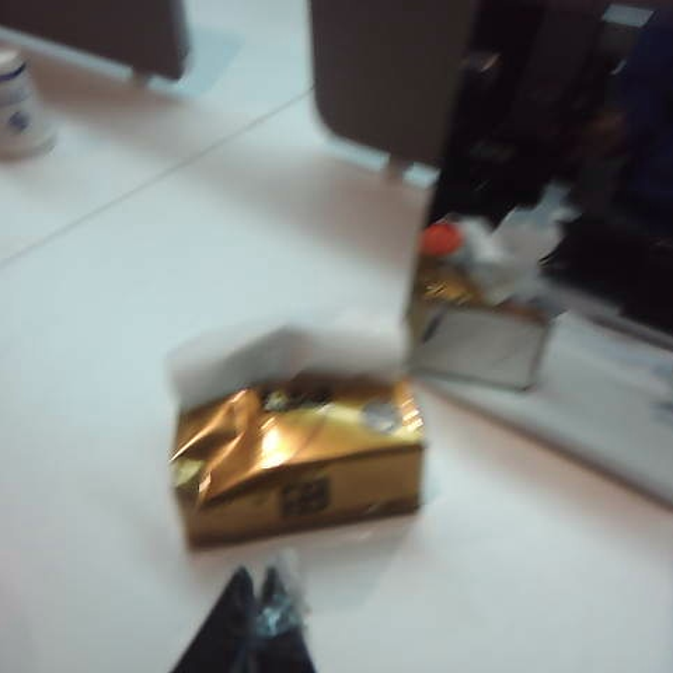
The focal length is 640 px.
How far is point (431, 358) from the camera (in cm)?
43.2
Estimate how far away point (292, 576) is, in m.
0.338
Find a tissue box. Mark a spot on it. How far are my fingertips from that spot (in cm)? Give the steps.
Where the fingertips would meet: at (261, 582), depth: about 9.6 cm
Tissue box: at (304, 452), depth: about 32.4 cm
Forward = object depth - fingertip depth = 32.4 - 9.6 = 22.8 cm
Right of the fingertips: about 0.1 cm
Down from the fingertips: about 2.3 cm
Distance = sqrt(forward^2 + right^2 + down^2) = sqrt(22.8^2 + 0.1^2 + 2.3^2) = 22.9 cm
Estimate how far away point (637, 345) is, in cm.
35.7
